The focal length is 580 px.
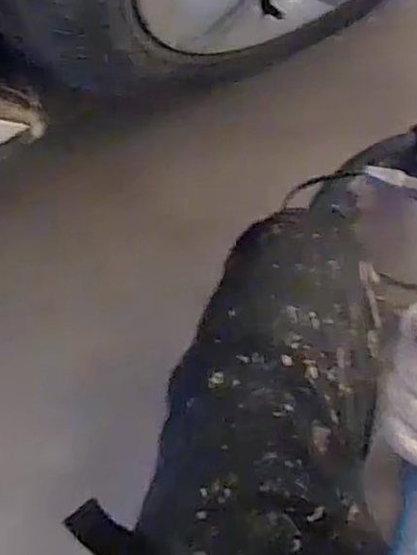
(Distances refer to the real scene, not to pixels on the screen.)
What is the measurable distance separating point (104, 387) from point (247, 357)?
19.90 inches

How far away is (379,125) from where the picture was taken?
77.5cm

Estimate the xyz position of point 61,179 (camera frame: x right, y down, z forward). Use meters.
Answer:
(-0.207, -0.143, 0.851)

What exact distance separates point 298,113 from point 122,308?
410mm

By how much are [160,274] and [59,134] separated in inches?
10.74

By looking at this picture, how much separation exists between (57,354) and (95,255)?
0.16 m

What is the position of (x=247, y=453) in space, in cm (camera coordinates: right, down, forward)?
(3.4, 13.9, 49.2)

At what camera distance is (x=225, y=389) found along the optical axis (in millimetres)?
502

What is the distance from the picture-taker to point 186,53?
0.54 metres

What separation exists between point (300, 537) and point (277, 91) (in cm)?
58.4

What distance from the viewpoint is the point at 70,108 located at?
2.638 feet

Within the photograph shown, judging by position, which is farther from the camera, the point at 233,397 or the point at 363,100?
the point at 363,100

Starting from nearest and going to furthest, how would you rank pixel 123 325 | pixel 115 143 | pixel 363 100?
pixel 363 100, pixel 115 143, pixel 123 325

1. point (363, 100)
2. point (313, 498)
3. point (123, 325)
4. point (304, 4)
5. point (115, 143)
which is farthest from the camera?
point (123, 325)

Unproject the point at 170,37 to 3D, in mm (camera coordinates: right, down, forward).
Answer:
(-35, -223, 524)

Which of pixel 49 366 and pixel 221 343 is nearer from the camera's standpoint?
pixel 221 343

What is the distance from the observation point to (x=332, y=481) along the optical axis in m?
0.49

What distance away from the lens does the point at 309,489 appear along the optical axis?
48.0cm

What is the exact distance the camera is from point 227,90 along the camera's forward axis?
2.725 ft

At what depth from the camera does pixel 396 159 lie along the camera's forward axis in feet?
1.92

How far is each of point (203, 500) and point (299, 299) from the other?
17.7cm

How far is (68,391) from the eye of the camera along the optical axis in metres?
0.93
